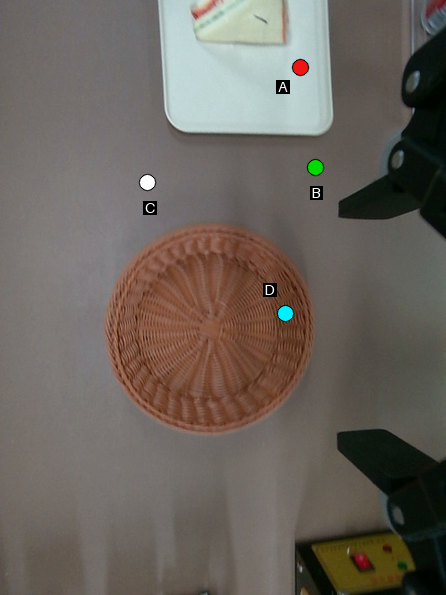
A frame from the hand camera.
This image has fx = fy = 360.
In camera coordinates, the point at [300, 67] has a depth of 0.570 metres.
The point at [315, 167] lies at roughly 0.580 metres from the camera.
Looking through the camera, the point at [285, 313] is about 0.555 metres away.
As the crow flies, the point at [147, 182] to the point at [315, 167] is 0.268 metres.
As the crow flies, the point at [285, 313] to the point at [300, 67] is 0.392 metres.
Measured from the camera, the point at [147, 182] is 0.534 metres away.
